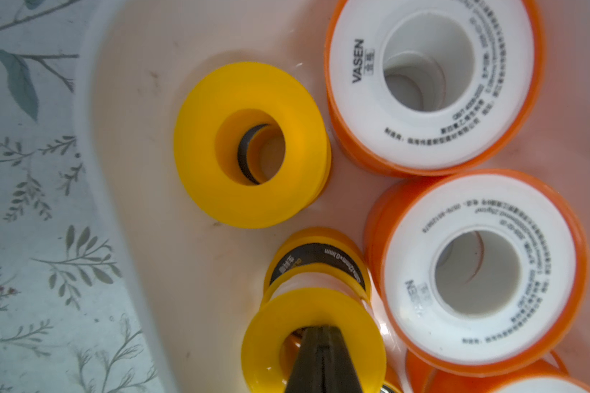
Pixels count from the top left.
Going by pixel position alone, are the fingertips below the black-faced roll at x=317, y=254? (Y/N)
Y.
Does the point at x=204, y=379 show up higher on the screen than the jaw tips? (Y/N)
N.
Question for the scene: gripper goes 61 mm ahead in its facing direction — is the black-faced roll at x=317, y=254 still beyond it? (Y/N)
N
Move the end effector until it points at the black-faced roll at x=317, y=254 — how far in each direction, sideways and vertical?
Along its own axes, the gripper should go toward the black-faced roll at x=317, y=254 by 5 mm left and 18 mm up.
